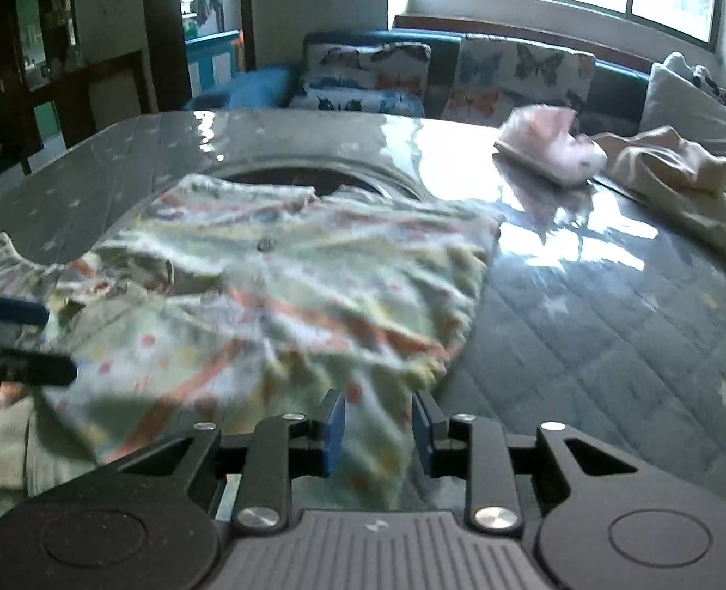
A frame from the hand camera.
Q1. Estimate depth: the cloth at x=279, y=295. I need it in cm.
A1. approx. 26.2 cm

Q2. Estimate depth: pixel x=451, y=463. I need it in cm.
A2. approx. 9.2 cm

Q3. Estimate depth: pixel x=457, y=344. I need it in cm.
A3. approx. 22.1 cm

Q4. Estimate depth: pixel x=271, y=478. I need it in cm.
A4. approx. 6.8 cm

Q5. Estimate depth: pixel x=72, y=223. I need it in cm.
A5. approx. 37.6 cm

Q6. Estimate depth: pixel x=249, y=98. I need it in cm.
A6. approx. 148.4 cm

